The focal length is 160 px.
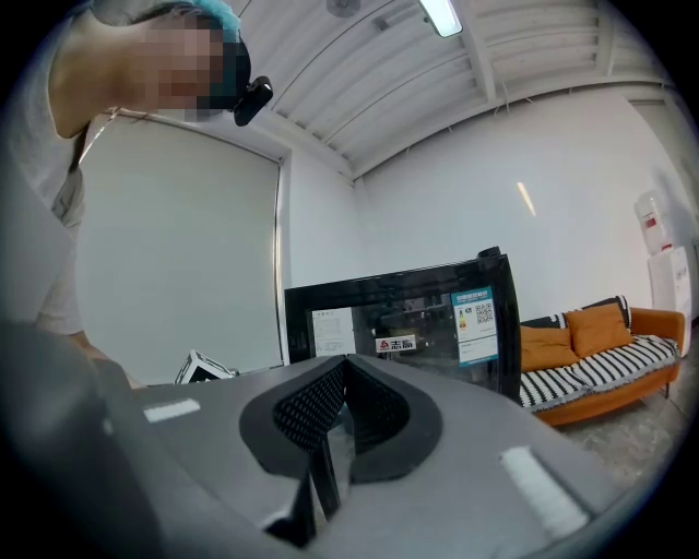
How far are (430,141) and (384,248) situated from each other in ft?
5.296

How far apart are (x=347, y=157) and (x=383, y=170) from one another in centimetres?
60.4

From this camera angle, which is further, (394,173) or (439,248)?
(394,173)

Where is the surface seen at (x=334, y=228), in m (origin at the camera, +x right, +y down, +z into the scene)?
(-0.153, -0.537, 1.822)

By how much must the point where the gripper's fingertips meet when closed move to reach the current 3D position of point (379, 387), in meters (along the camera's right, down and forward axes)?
(0.023, 0.002, -0.034)

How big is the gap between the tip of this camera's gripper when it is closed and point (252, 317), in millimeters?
1366

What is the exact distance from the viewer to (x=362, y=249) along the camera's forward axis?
2.117 m

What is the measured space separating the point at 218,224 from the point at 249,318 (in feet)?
2.703

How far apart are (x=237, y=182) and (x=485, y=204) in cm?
247.2

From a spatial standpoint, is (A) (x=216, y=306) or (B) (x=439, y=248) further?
(B) (x=439, y=248)

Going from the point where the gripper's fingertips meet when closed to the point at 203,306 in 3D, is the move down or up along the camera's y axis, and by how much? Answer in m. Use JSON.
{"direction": "down", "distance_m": 0.165}

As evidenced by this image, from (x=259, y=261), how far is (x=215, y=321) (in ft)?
2.014

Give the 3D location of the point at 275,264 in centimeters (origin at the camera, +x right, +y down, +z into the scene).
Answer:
(-66.8, -10.5, 144.7)

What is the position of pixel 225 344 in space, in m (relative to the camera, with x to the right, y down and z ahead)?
(-0.904, 0.505, 1.002)

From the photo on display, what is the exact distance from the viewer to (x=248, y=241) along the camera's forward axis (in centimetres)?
131.4

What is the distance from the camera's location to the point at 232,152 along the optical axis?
50.26 inches

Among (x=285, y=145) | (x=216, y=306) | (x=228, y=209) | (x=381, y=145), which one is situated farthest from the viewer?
(x=381, y=145)

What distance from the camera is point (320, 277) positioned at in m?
1.489

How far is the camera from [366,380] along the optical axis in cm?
8.2

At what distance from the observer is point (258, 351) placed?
1.160 metres

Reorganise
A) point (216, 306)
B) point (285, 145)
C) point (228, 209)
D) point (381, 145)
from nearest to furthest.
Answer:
point (216, 306) < point (228, 209) < point (285, 145) < point (381, 145)

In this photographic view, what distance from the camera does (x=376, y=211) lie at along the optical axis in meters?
2.152

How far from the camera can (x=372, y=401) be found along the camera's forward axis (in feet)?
0.244

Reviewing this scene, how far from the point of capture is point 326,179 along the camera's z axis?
76.46 inches

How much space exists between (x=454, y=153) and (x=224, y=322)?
289.2 centimetres

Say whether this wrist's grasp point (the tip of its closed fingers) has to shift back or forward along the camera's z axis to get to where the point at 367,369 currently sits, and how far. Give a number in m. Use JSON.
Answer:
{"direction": "back", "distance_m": 0.022}
